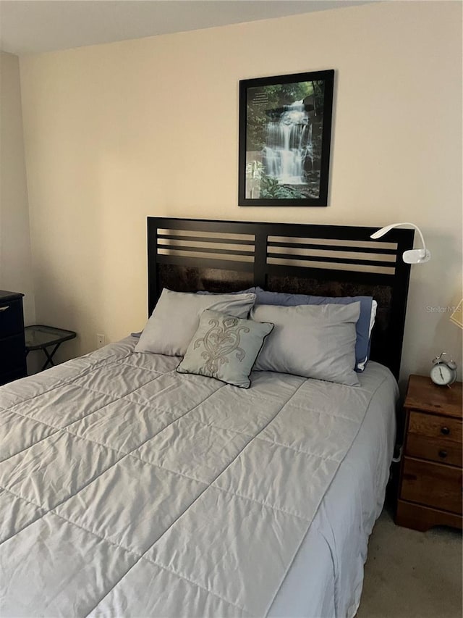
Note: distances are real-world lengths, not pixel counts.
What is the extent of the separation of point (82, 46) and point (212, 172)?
4.11 ft

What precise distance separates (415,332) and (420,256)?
20.3 inches

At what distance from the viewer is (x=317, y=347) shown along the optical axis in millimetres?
2203

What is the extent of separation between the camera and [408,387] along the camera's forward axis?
87.4 inches

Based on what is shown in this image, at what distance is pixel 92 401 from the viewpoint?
1963 mm

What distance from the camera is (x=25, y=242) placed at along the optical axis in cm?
357

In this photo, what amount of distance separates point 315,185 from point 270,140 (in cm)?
37

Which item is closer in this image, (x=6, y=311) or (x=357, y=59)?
(x=357, y=59)

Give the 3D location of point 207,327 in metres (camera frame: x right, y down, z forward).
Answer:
(-0.12, 0.09, 2.32)

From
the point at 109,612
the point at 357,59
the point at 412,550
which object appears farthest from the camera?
the point at 357,59

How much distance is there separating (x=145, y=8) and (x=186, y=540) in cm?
248

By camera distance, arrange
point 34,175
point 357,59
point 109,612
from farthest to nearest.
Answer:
point 34,175
point 357,59
point 109,612

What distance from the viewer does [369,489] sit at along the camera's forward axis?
63.4 inches

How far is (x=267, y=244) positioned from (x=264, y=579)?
191cm

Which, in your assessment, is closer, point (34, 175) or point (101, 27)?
point (101, 27)

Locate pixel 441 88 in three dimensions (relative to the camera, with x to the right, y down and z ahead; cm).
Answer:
(100, -105, 222)

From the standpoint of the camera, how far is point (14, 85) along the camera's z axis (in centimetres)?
330

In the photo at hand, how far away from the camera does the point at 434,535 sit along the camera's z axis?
2.09 metres

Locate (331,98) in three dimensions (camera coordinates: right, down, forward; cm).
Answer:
(53, -110, 244)

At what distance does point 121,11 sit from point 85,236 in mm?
1476

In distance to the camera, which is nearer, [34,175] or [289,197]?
[289,197]

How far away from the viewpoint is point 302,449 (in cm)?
160

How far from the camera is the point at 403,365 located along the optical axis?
99.3 inches
